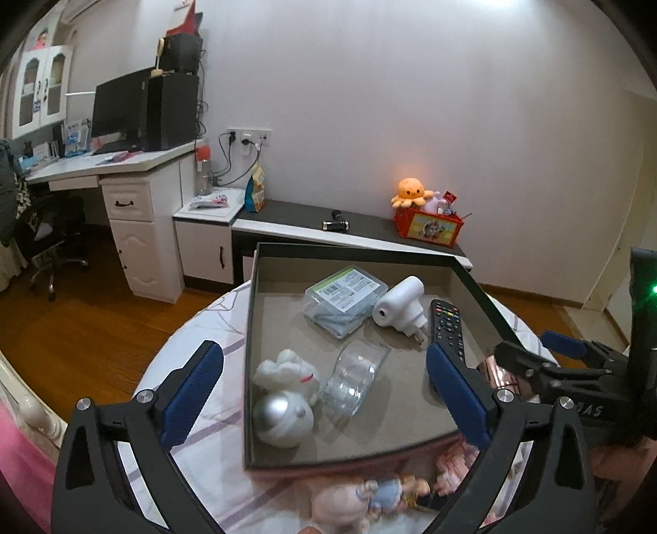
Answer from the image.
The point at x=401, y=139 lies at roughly 113.9 centimetres from the camera.
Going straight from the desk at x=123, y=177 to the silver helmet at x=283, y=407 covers 106.6 centimetres.
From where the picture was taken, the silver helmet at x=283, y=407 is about 14.7 centimetres away.
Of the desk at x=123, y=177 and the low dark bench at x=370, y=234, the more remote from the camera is the low dark bench.
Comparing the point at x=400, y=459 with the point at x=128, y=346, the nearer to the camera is the point at x=400, y=459.
